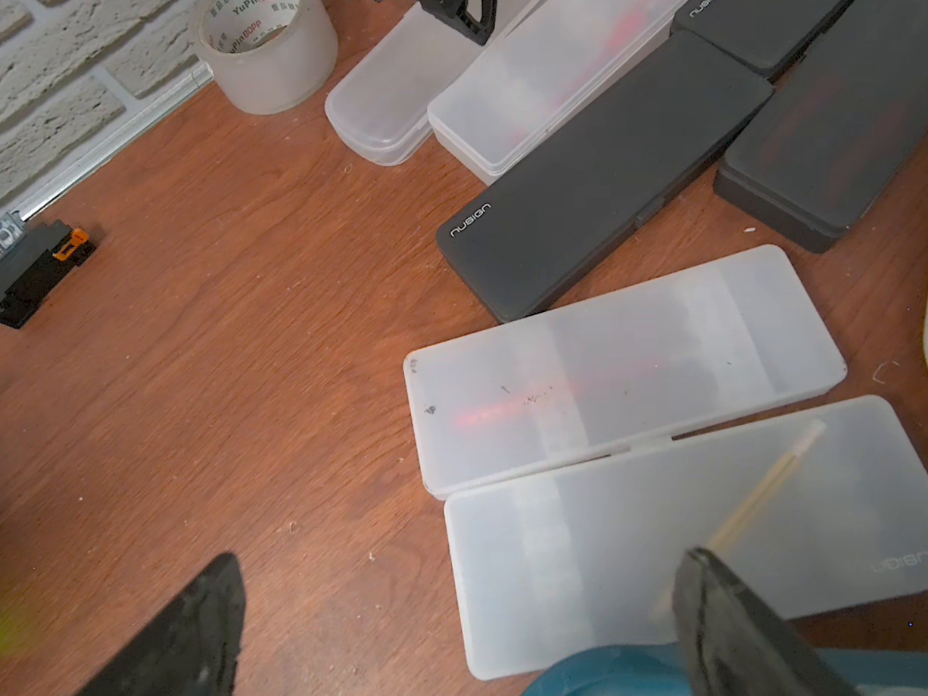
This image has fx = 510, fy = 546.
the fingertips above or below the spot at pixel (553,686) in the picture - above
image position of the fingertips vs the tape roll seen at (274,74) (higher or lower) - lower
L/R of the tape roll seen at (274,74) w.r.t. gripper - left
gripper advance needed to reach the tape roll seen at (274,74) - 0.328m
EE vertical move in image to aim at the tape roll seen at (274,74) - up
